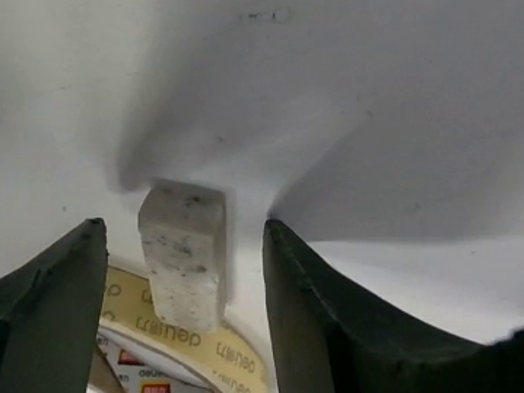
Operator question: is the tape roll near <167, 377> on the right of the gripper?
no
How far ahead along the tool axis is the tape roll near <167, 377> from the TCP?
Approx. 0.6 cm.
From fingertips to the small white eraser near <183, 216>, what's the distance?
It measures 0.7 cm.
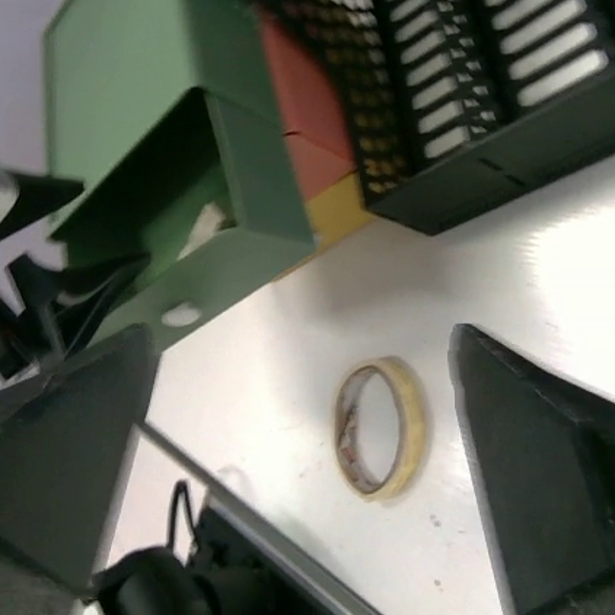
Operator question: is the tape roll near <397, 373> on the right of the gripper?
yes
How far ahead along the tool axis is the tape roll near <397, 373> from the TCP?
Approx. 13.4 cm.
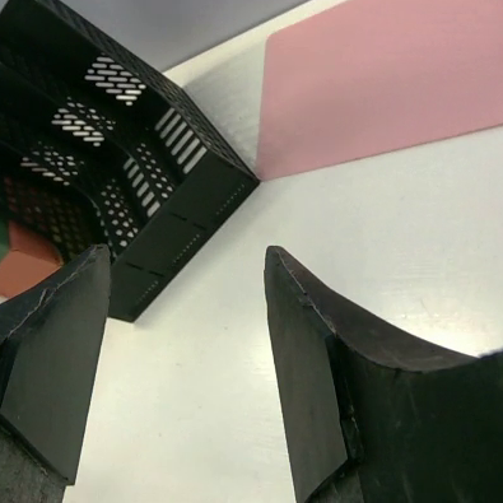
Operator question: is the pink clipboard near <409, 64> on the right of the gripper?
yes
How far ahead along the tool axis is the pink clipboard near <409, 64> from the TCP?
Approx. 34.8 cm.
